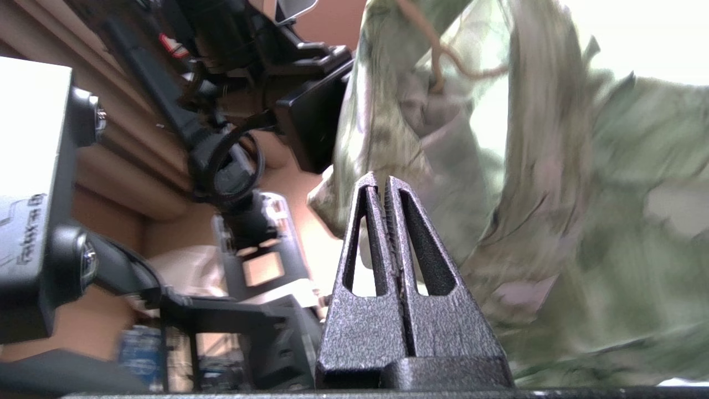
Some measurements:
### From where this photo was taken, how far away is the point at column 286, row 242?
about 682 mm

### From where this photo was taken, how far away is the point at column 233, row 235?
about 672 mm

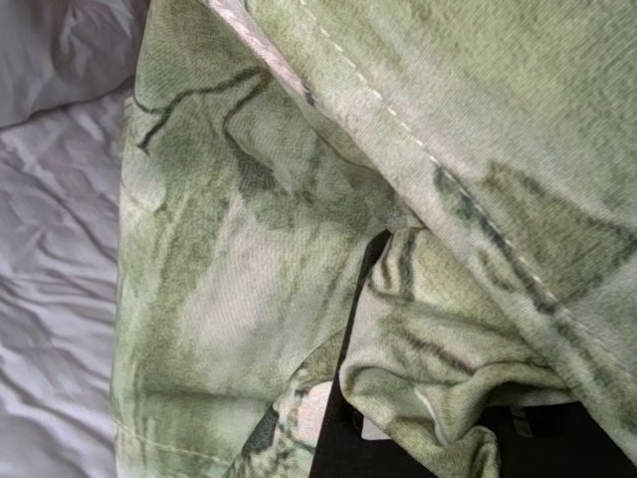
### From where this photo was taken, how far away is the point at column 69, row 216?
about 813 mm

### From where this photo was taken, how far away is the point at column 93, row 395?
about 589 mm

